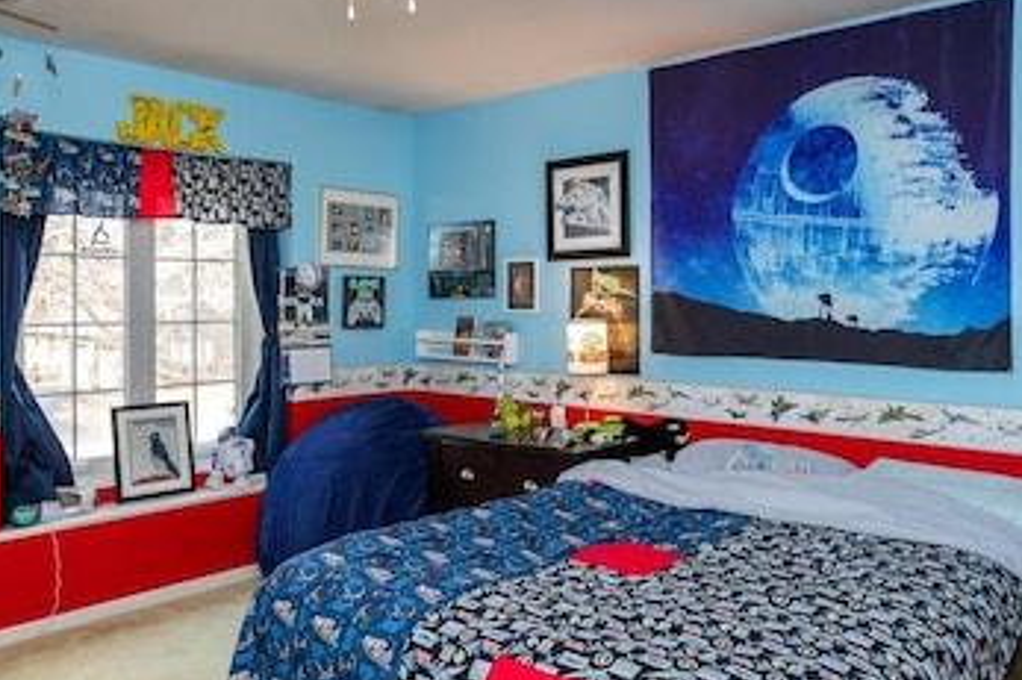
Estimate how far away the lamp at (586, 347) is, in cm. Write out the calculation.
Edge pixels: (587, 318), (587, 376)
Actual size ≈ 28.8 cm
Apparent size = 376 - 318 = 58 px
Focal length ≈ 890 px
Depth = focal length × actual size / apparent size = 890 × 28.8 / 58 = 441.9 cm
